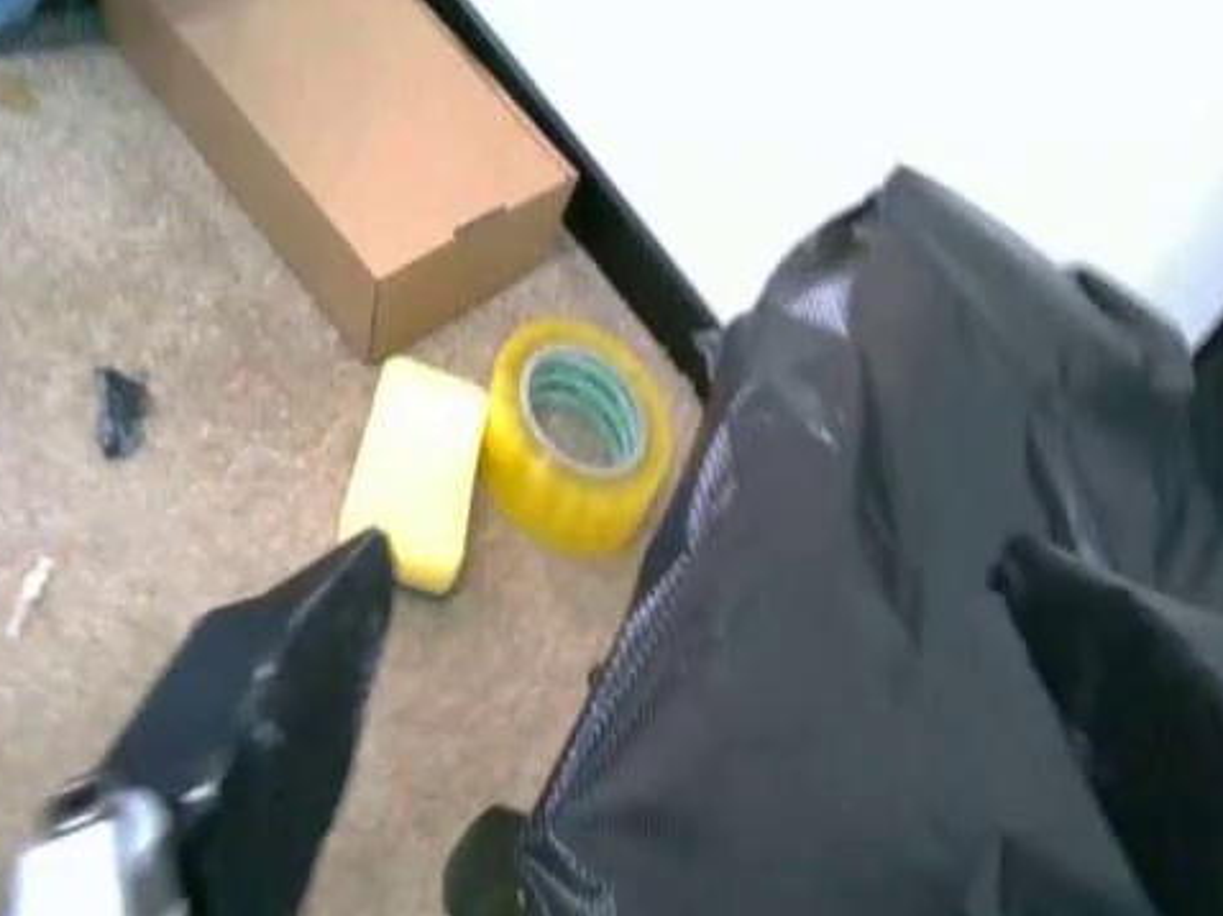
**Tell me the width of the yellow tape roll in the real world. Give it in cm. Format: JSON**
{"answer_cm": 12.1}

